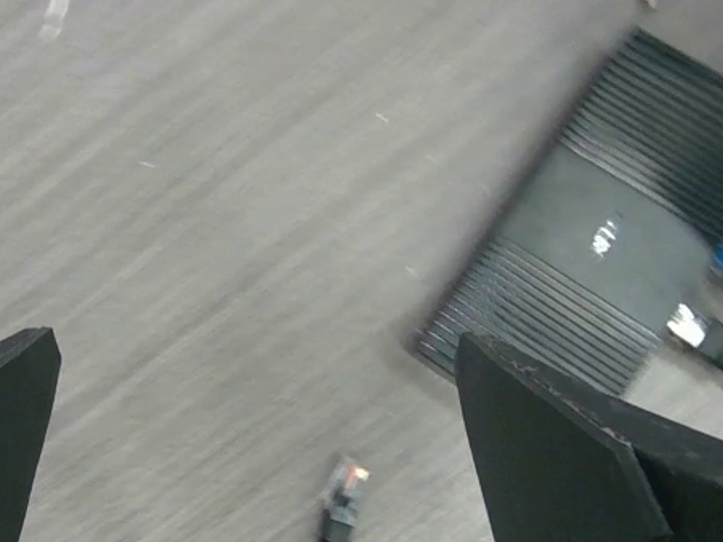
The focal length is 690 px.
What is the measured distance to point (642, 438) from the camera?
93 millimetres

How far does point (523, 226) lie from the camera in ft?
0.816

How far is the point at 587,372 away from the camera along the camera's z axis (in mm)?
241

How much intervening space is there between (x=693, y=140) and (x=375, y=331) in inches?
5.05

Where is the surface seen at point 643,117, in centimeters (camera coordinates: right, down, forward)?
(9.6, -5.3, 25.3)

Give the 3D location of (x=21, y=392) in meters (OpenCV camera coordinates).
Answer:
(-0.064, 0.023, 0.122)

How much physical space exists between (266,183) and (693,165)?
15.2 centimetres

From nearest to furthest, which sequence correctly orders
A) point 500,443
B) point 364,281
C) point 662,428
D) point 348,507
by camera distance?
point 662,428, point 500,443, point 348,507, point 364,281

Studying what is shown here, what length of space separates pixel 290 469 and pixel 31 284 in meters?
0.127

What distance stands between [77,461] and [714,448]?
9.12 inches

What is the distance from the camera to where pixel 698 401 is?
0.269 metres

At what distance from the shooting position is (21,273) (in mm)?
266

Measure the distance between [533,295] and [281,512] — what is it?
0.121 metres

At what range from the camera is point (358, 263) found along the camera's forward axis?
271mm

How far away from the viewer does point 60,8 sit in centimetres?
27.9

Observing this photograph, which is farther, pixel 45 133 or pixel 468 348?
pixel 45 133

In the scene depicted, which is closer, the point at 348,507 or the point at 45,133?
the point at 348,507

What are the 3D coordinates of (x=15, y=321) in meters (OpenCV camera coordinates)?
(-0.140, 0.020, 0.263)

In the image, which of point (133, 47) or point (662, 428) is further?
point (133, 47)

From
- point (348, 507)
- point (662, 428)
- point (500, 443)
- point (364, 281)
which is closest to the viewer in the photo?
point (662, 428)

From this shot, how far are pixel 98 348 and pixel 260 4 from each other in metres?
0.156

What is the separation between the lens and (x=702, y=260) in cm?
24.8

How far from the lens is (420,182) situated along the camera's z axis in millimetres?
275
